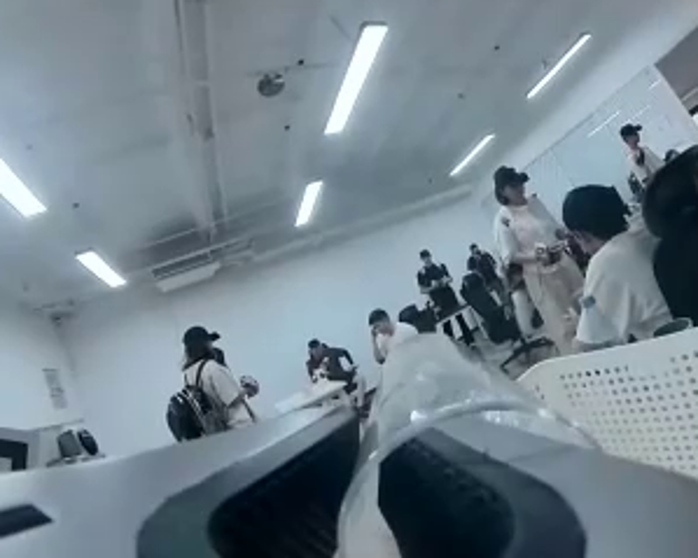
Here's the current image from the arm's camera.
How far is pixel (138, 185) from me, looking through this camera?
3.34 m
pixel (512, 148) further than 10 m from cam
Write 1 for yes and 0 for no.
0
Given pixel (78, 229) and pixel (299, 45), return the one farther from the camera.
pixel (78, 229)
Tell me how far into the scene pixel (652, 101) sits, measured from the camera.
3.25 m
depth check: pixel (675, 61) vs pixel (685, 227), which is farther
pixel (675, 61)
If you stretched a string from pixel (652, 101) straight to pixel (685, 227), how long would it be?
4.54 m
Next, the distance between pixel (675, 61) and pixel (512, 148).
2.82 m
